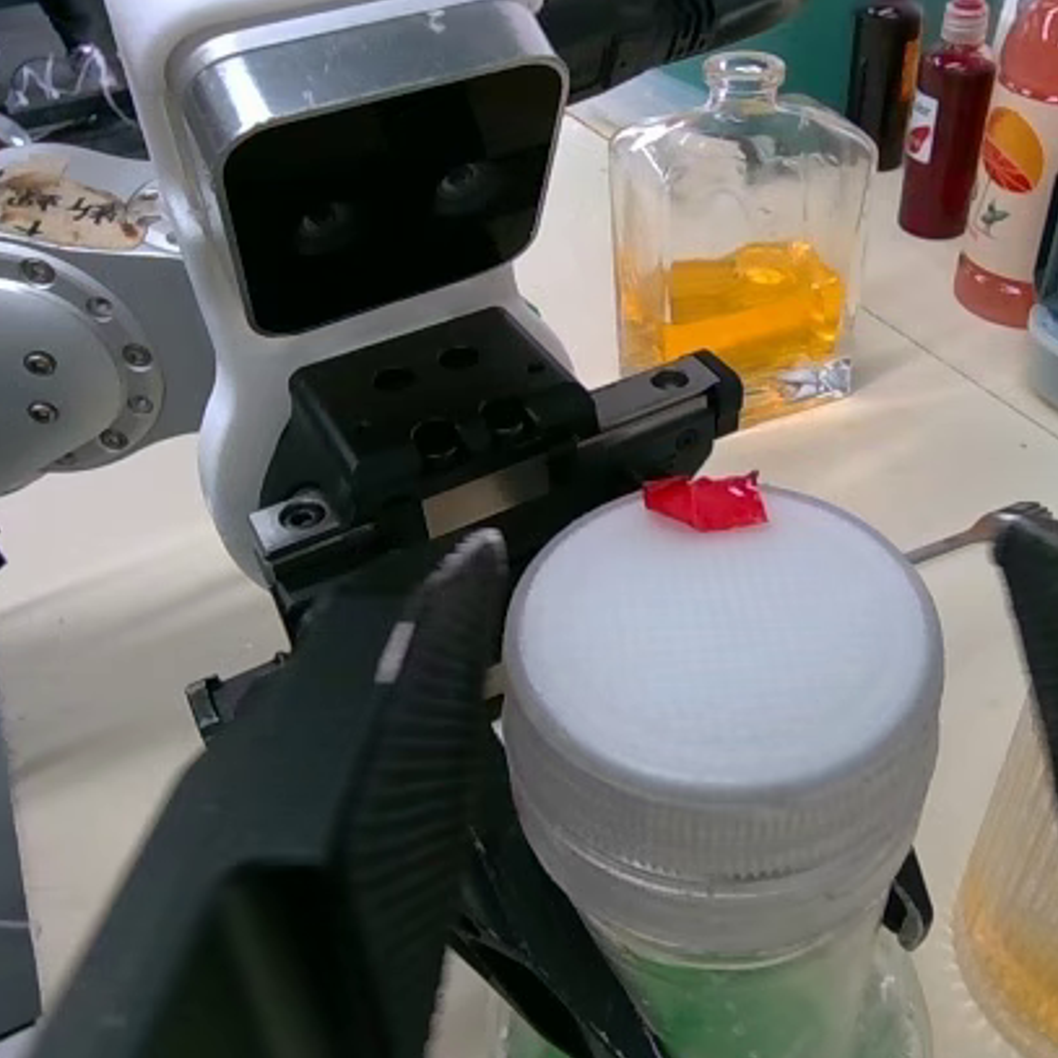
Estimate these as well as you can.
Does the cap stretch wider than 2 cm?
yes
